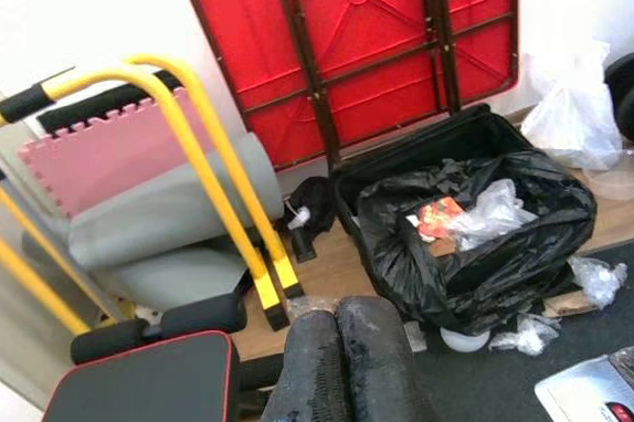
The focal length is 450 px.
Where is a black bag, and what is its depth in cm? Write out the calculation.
Position in the image: (469, 291)
Edge pixels: (368, 271), (565, 171)
Size in the image = √((565 - 368)² + (271 - 171)²) = 221 px
True size ≈ 50.2 cm
Depth = focal length · true size / size in the image = 450 · 50.2 / 221 = 102.2 cm
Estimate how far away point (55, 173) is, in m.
1.343
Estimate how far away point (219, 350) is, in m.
0.583
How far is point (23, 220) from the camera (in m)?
1.077
